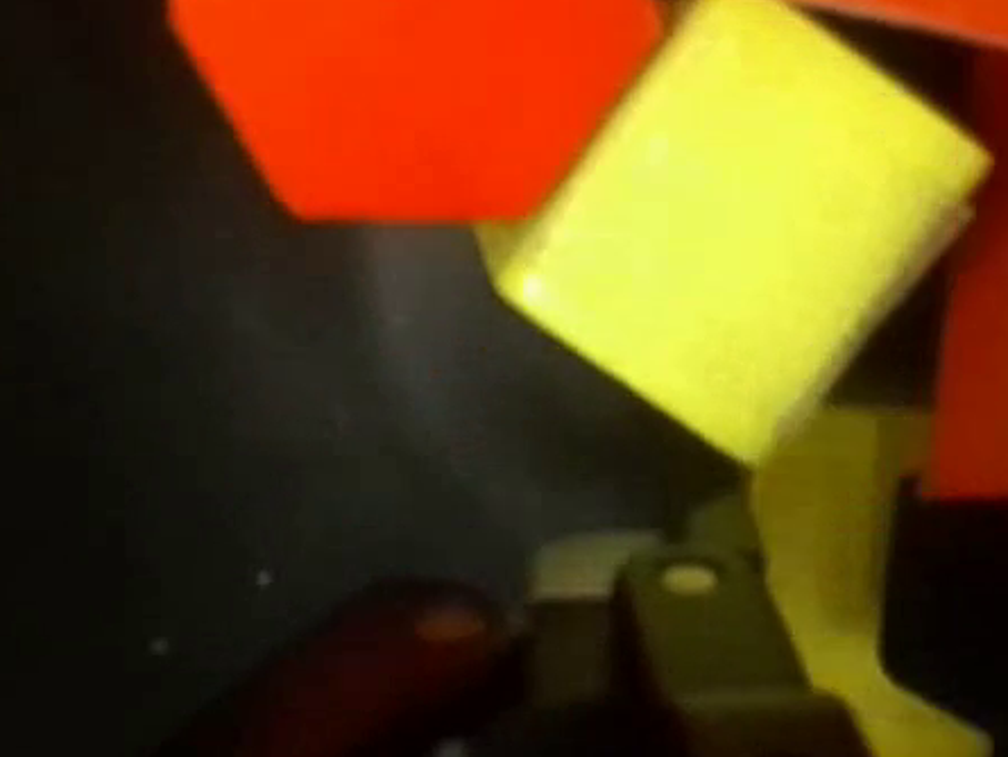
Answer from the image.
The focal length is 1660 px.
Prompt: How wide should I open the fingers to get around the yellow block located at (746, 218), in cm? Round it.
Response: 3 centimetres

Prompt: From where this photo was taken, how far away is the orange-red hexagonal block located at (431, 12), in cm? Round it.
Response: 13 centimetres

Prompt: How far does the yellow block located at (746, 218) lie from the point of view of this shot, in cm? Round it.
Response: 14 centimetres

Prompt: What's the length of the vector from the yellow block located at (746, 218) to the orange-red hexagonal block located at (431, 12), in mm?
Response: 31 millimetres

